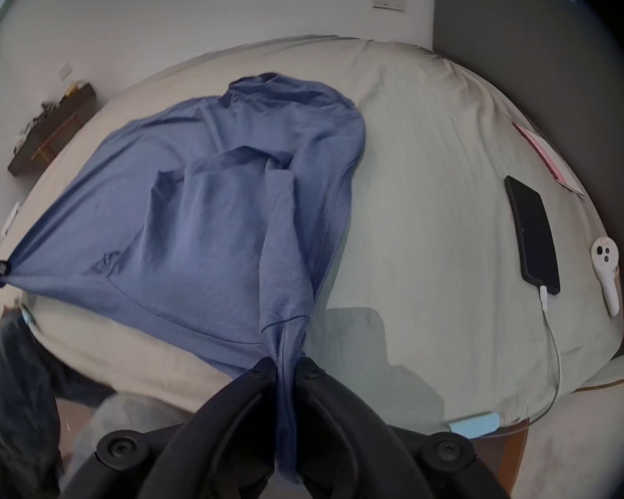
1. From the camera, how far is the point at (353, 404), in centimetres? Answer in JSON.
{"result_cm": 6.5}
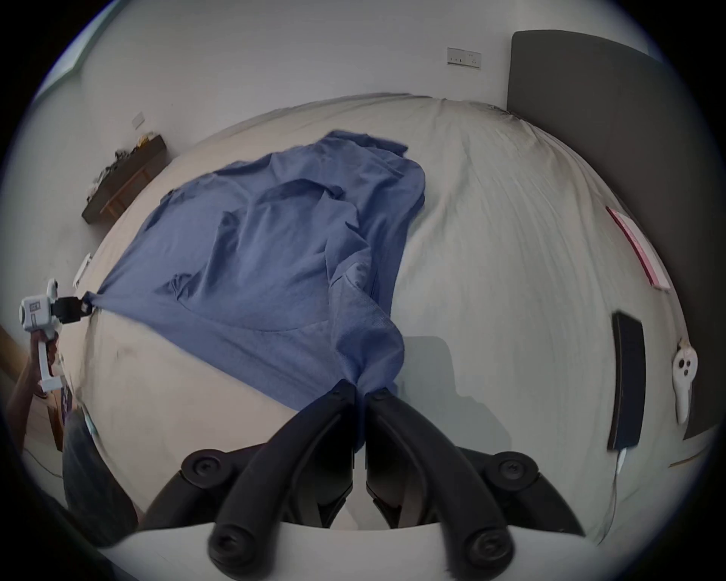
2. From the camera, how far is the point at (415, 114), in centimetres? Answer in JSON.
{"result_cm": 49.8}
